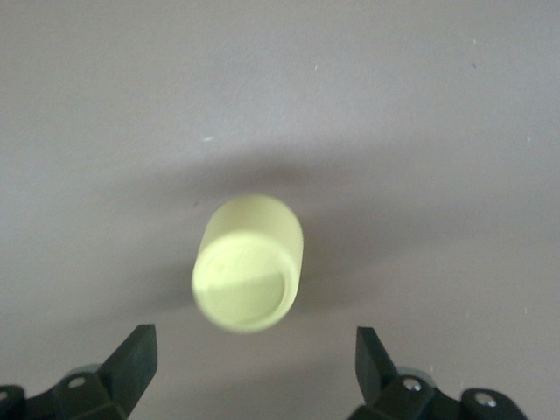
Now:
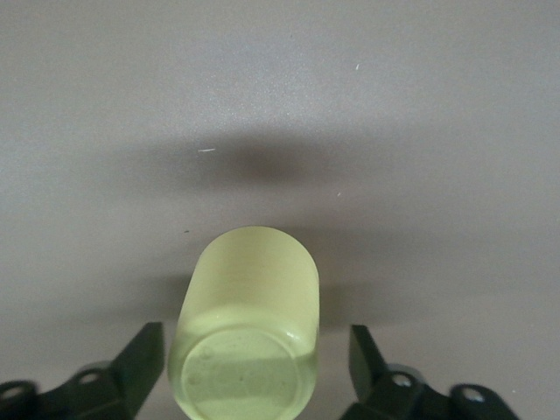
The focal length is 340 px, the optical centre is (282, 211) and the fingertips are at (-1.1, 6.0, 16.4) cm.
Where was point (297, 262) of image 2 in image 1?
[286, 218]
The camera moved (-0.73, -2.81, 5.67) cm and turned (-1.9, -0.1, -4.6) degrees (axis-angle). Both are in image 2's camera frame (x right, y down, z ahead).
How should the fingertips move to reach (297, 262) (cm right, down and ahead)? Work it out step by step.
Same point in image 1: (286, 218)
Lens distortion: small
Without the rotation = (286, 218) rotated by (1.9, 0.1, 4.6) degrees = (286, 207)
Shift in y = 207 - 262 = -55 px
Pixels from centre = 207 - 211 = -4 px
Depth = (focal length · move down - pixels from centre · move ahead) / shift = (340 · (-2.81) - (-4) · 5.67) / (-55) = (-955.4 - (-22.68)) / (-55) = -932.72 / (-55) = 17.0 cm
Right of the camera = (x - centre x) · depth / focal length = (297 - 282) · 17.0 / 340 = 0.8 cm
Down from the camera = (y - centre y) · depth / focal length = (262 - 211) · 17.0 / 340 = 2.5 cm
Offset = (right, down, depth) - fingertips = (0.8, 2.5, 17.0) - (-1.1, 6.0, 16.4) = (1.9, -3.5, 0.6) cm
Is that point where the fingertips would close? no
